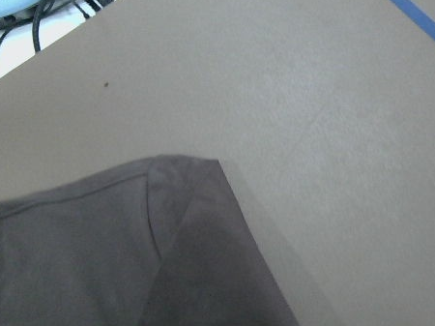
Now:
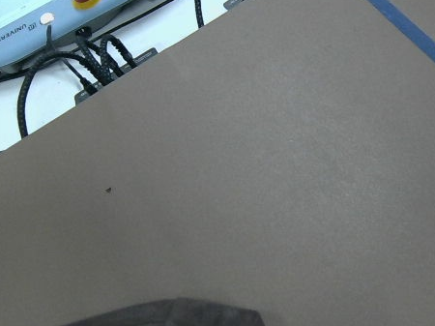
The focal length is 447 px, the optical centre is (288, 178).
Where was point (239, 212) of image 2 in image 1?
[206, 93]
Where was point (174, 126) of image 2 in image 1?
[157, 34]
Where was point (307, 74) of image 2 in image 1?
out of view
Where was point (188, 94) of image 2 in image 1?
[168, 10]
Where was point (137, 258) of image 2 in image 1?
[128, 130]
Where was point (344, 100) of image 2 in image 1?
[290, 6]
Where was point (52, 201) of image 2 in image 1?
[62, 96]
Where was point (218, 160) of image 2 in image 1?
[191, 57]
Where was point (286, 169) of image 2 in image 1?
[243, 60]
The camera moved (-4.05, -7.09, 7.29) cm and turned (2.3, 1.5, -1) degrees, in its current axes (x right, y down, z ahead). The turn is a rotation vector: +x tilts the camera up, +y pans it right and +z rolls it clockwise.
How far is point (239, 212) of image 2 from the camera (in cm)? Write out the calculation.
In image 1: (206, 93)
Lens distortion: small
Without the rotation = (206, 93) rotated by (-2.3, -1.5, 1) degrees = (196, 110)
Parallax in y = 110 - 212 = -102 px
Pixels from centre = 110 - 178 = -68 px
Depth = (focal length * move down - pixels from centre * move ahead) / parallax = (447 * (-7.09) - (-68) * 7.29) / (-102) = (-3169.23 - (-495.72)) / (-102) = -2673.51 / (-102) = 26.2 cm
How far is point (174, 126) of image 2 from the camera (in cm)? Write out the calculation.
In image 1: (157, 34)
Lens distortion: small
Without the rotation = (157, 34) rotated by (-2.3, -1.5, 1) degrees = (148, 50)
Parallax in y = 50 - 126 = -76 px
Pixels from centre = 50 - 178 = -128 px
Depth = (focal length * move down - pixels from centre * move ahead) / parallax = (447 * (-7.09) - (-128) * 7.29) / (-76) = (-3169.23 - (-933.12)) / (-76) = -2236.11 / (-76) = 29.4 cm
